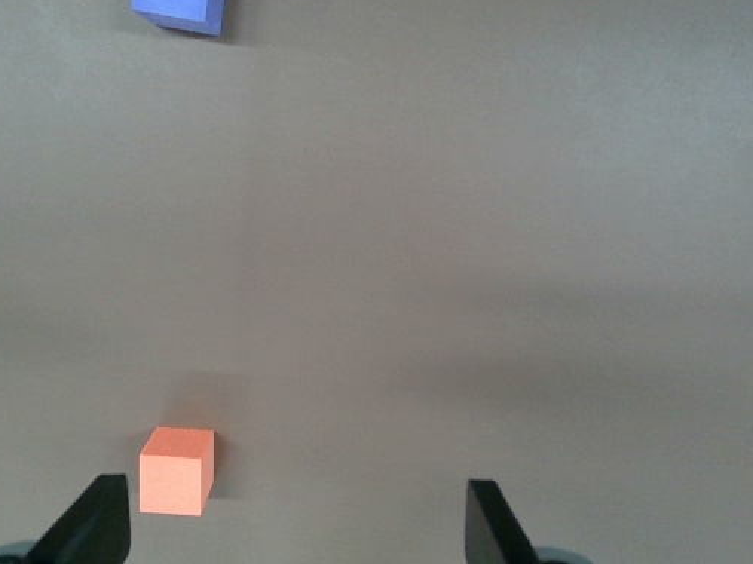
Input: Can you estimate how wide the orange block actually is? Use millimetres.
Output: 69 mm
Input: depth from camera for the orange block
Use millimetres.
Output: 547 mm
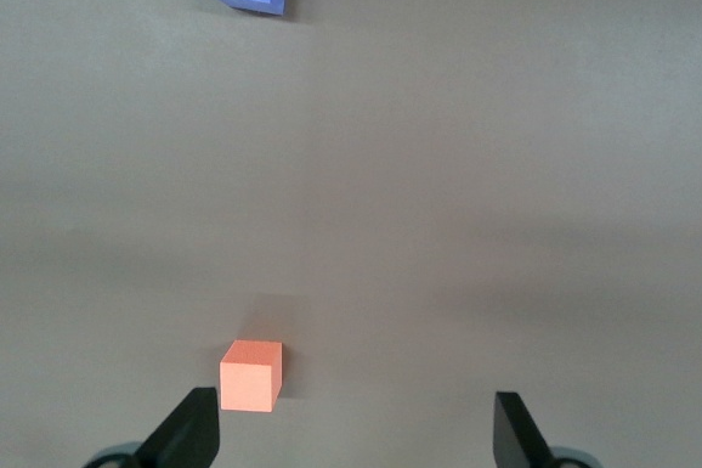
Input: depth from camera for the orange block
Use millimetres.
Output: 545 mm
